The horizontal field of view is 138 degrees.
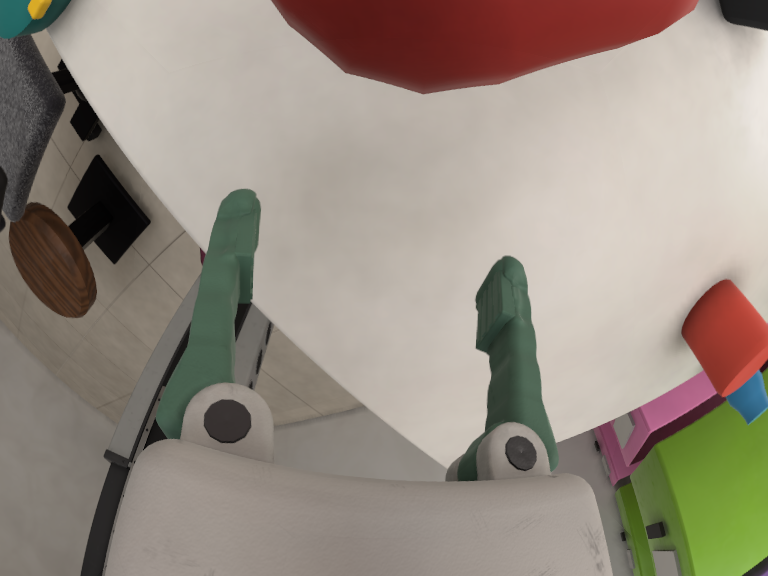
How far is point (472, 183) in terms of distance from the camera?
174 mm

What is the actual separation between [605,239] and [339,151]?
0.641 feet

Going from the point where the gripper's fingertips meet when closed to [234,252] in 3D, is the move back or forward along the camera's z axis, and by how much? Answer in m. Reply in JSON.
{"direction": "back", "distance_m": 0.045}

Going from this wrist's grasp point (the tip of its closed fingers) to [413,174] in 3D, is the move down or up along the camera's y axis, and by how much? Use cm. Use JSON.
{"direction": "up", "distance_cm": 4.7}

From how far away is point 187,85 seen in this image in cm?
13.0

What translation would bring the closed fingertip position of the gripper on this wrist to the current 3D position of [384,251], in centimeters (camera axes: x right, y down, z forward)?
(0.3, -0.7, 7.0)

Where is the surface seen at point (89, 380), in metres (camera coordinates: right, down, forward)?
(-2.618, 0.822, 1.884)

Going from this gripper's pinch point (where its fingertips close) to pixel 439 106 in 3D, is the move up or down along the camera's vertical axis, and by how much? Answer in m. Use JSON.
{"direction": "up", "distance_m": 0.078}

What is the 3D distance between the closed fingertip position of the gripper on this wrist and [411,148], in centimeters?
6.7

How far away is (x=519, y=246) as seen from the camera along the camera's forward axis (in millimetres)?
201

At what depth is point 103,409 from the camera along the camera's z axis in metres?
2.258

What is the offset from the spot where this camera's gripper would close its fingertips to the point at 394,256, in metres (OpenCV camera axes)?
(0.009, -0.004, 0.072)

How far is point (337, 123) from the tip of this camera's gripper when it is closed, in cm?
7.6

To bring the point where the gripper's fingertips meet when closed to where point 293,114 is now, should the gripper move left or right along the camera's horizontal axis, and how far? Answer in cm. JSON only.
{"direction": "left", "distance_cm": 4.6}

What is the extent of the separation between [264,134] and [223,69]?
4.6cm

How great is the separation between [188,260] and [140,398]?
87.1cm

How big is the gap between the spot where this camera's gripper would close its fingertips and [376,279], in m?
0.085

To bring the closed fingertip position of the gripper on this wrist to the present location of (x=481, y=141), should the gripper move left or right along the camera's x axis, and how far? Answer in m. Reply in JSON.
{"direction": "right", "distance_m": 0.056}

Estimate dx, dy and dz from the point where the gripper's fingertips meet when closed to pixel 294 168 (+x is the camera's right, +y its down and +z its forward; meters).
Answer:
(-0.048, -0.051, 0.033)

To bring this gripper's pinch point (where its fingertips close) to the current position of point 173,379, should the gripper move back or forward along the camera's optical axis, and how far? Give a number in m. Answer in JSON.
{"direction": "back", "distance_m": 0.080}
